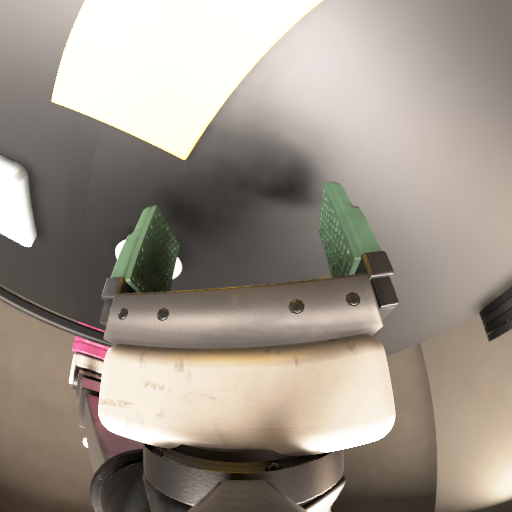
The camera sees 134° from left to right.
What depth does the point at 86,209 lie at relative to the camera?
0.449 feet

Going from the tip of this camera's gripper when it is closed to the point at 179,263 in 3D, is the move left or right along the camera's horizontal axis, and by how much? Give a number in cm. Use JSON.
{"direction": "left", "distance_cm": 5.3}

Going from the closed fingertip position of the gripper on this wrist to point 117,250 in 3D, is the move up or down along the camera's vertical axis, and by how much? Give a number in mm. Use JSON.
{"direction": "down", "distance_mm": 19}

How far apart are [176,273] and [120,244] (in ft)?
0.18

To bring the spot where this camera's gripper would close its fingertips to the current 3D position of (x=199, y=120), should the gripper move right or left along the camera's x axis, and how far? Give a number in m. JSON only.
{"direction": "left", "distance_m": 0.020}

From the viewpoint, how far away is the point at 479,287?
316 millimetres

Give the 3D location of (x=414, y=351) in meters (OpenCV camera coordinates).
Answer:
(2.025, 1.220, 2.102)

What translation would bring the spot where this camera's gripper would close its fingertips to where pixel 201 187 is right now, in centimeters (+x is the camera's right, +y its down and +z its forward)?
(-2.7, -2.0, 0.5)

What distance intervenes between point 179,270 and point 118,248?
2.18 inches

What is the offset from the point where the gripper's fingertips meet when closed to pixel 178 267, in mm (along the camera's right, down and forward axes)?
(-56, 33, 45)

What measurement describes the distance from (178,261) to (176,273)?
19 millimetres

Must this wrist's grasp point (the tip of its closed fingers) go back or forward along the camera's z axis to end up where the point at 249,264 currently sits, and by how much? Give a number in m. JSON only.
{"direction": "forward", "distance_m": 0.074}

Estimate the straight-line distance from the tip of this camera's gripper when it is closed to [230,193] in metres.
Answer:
0.02

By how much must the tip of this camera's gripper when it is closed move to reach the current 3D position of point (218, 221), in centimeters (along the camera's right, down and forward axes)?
(-1.9, -0.2, 2.9)

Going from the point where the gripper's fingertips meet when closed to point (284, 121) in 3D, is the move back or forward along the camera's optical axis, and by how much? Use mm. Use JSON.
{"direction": "back", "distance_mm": 28}

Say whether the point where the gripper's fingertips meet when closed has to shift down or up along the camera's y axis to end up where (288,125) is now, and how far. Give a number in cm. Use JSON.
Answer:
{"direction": "up", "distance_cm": 4.6}

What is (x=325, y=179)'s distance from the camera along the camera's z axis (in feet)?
0.43

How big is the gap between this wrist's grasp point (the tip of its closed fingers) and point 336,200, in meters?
0.06

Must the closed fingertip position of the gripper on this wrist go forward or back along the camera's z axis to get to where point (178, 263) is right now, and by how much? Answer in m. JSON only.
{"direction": "forward", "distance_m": 0.041}

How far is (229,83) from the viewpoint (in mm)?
80
